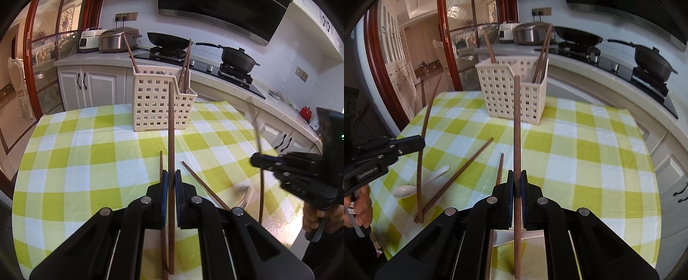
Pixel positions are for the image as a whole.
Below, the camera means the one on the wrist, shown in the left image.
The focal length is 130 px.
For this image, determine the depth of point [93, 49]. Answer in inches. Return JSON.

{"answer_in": 31.3}

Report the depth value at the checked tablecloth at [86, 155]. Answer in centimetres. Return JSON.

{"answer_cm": 24.1}

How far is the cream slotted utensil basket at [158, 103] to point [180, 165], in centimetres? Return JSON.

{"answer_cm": 14.2}

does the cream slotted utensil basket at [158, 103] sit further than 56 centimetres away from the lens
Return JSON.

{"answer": false}

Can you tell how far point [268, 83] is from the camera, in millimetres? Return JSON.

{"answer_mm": 888}

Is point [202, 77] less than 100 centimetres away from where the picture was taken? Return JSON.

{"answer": true}

